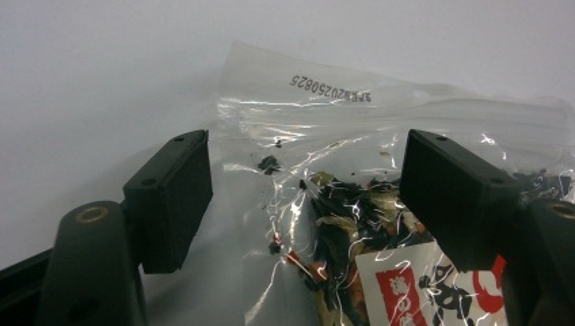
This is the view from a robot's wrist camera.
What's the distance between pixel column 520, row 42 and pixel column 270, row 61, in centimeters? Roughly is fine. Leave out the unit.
17
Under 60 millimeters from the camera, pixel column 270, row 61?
Nope
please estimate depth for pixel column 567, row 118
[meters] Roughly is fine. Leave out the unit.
0.18
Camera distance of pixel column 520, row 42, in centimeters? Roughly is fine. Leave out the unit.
19
